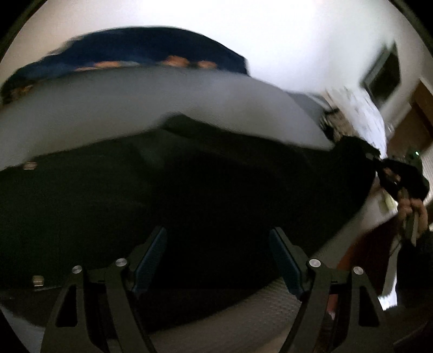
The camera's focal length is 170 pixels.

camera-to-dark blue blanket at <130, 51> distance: 28.0 cm
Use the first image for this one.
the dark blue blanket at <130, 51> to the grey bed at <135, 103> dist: 20.0 cm
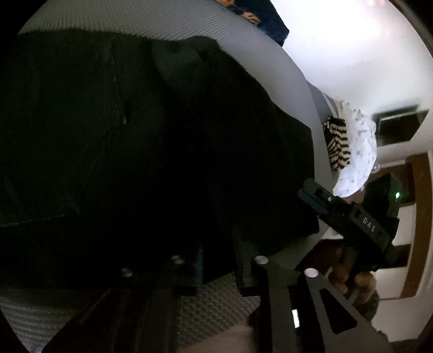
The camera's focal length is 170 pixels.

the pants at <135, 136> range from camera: 11.3 cm
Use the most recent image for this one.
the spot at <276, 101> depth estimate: 29.1 cm
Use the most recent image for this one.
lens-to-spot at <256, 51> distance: 28.9 cm
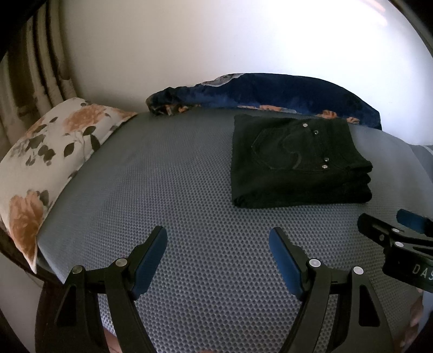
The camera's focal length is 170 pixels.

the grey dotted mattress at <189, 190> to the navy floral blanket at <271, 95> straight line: 34.3 cm
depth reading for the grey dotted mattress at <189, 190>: 27.8 cm
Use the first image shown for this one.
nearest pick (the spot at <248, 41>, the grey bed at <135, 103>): the grey bed at <135, 103>
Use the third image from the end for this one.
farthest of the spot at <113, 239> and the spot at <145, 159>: the spot at <145, 159>
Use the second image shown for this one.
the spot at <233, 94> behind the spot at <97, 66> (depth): 8.7 cm
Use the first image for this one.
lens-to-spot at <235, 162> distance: 24.6 cm
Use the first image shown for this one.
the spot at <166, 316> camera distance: 11.2 cm
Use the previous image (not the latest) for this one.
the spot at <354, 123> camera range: 80.1 cm
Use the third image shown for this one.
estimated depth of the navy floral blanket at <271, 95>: 40.1 cm
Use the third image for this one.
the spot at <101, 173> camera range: 35.0 cm
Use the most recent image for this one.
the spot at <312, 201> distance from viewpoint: 22.1 cm
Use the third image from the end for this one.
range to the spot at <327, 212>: 26.1 cm
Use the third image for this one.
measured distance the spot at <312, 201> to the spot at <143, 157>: 35.5 cm
